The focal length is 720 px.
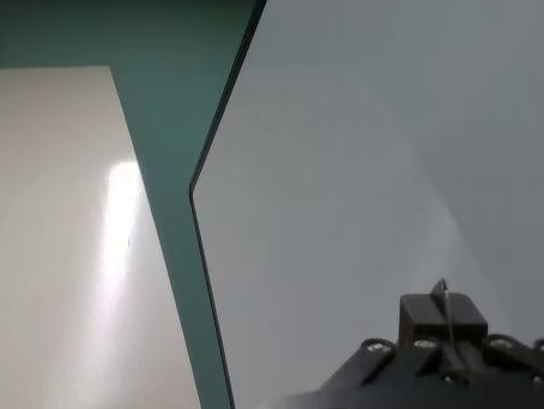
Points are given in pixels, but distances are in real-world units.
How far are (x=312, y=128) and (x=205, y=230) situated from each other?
1.319 feet

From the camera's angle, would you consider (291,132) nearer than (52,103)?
Yes

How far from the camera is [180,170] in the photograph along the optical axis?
1968mm

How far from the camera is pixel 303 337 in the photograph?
0.65m

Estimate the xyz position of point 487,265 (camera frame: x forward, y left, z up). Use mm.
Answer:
(396, -116, -33)

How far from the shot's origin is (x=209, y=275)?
96.7 cm

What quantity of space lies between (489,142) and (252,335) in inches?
18.53

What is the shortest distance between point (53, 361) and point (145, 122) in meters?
0.84

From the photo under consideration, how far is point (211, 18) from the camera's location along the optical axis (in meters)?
2.27

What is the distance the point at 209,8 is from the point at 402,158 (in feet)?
6.31

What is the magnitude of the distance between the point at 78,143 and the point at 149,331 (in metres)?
0.55

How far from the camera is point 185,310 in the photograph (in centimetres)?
176.6

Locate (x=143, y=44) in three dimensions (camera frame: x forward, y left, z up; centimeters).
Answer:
(212.5, 37.9, 46.9)

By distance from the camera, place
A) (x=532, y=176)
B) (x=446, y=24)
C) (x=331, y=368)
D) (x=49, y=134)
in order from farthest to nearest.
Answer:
(x=49, y=134), (x=331, y=368), (x=446, y=24), (x=532, y=176)

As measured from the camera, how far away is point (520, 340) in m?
0.38

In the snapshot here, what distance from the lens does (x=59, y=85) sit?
1863mm

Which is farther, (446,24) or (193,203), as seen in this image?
(193,203)

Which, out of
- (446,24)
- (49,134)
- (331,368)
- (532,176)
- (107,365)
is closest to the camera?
(532,176)

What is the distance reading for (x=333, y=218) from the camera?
0.57 metres

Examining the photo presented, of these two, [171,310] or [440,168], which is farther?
[171,310]

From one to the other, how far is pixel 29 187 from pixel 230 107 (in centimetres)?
94.0

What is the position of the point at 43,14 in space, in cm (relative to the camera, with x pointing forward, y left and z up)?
(205.6, 65.0, 53.9)

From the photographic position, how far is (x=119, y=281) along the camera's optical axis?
1.49 metres
